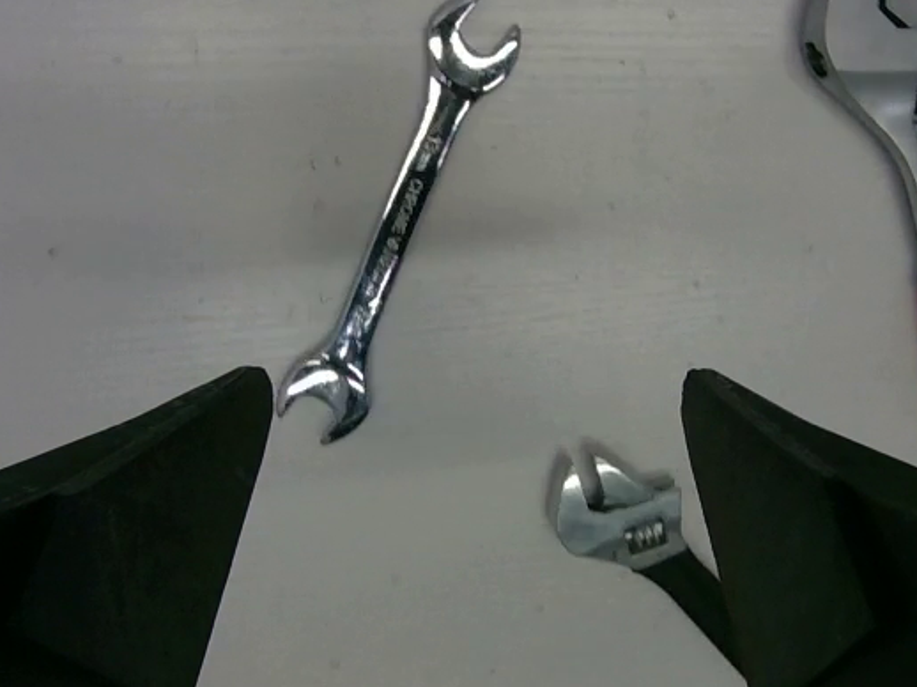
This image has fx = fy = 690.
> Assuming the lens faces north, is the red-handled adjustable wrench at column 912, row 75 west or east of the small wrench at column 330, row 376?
East
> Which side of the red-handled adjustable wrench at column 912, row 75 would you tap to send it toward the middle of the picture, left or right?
Right
